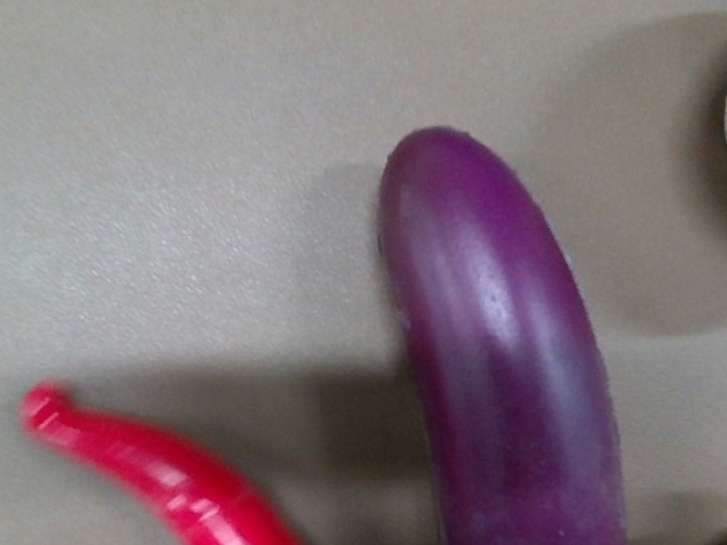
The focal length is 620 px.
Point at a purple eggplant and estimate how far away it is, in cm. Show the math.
Location: (509, 375)
Endpoints: (428, 432), (610, 399)
Size in the image = √((610 - 428)² + (432 - 399)²) = 185 px
Physical size ≈ 3.7 cm
Distance from the camera = focal length · physical size / size in the image = 620 · 3.7 / 185 = 12.4 cm
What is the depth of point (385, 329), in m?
0.15
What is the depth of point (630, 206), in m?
0.16
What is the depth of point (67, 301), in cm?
14.8
